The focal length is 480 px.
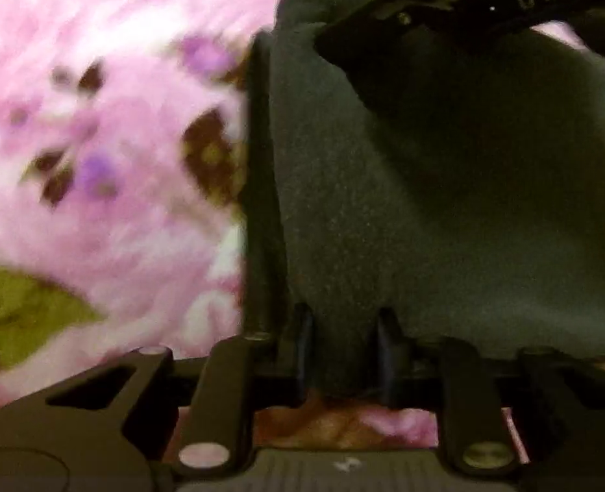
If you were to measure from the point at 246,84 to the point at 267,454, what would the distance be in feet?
0.749

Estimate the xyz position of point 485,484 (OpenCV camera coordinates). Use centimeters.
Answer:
(2.4, 3.3, 5.6)

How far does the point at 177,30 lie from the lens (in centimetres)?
25.7

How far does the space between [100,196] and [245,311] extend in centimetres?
8.6

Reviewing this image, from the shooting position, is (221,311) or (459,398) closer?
(459,398)

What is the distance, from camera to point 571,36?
1.472 ft

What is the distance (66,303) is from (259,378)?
0.131m

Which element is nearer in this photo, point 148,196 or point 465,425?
point 465,425

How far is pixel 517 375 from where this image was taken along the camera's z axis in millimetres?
87

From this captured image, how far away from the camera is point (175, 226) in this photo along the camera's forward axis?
0.729 feet

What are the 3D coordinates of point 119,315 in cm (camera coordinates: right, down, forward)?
(-8.0, 3.1, 19.9)

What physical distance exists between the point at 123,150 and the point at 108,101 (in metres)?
0.030

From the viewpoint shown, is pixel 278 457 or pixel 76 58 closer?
pixel 278 457

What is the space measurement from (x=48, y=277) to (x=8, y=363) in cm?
4.2

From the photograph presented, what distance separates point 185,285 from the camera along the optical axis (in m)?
0.216

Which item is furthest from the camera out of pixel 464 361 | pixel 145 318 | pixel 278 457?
pixel 145 318

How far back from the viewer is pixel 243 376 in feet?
0.300

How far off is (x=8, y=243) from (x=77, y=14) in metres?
0.138

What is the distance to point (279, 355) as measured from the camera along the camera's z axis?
10.9 cm

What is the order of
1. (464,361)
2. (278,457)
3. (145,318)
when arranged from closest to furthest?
(278,457)
(464,361)
(145,318)

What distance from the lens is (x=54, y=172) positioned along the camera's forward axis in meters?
0.206

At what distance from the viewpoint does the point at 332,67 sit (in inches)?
7.22

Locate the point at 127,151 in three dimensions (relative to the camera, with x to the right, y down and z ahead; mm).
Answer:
(-87, -45, 224)
